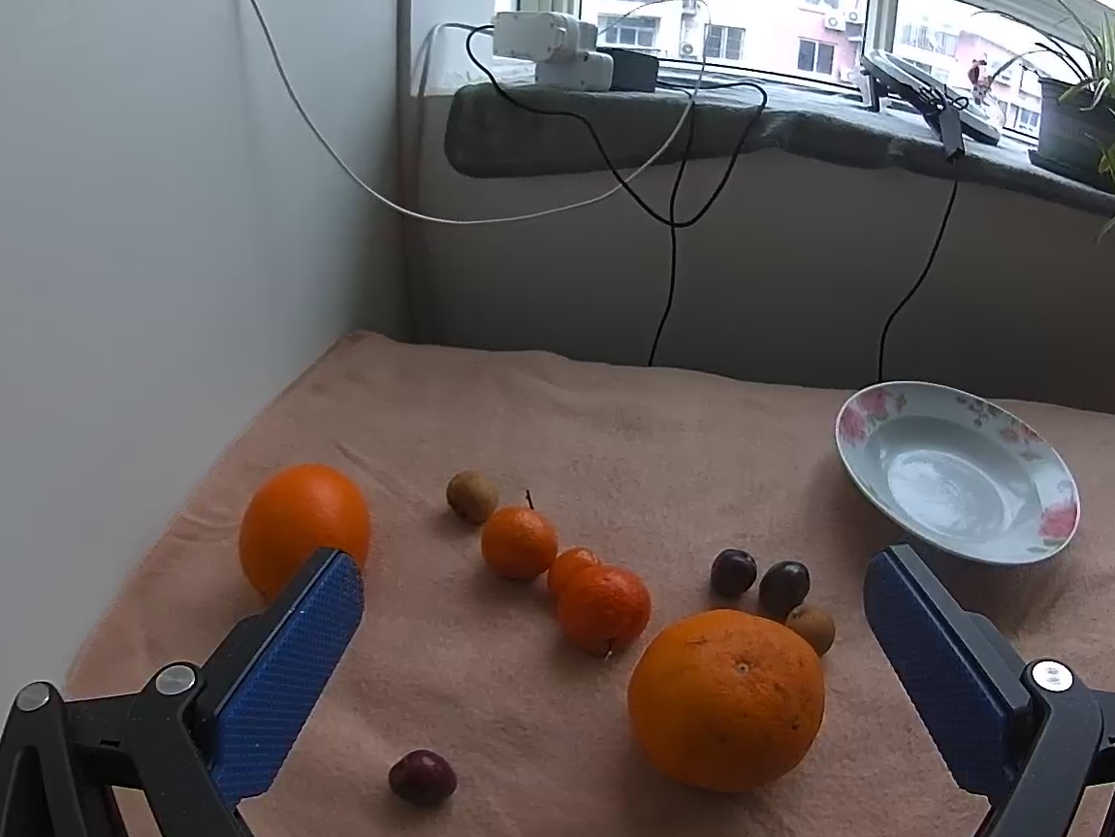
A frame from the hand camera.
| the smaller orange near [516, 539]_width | 37mm. |
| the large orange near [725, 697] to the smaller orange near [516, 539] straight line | 130mm. |
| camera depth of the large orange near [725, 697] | 176mm. |
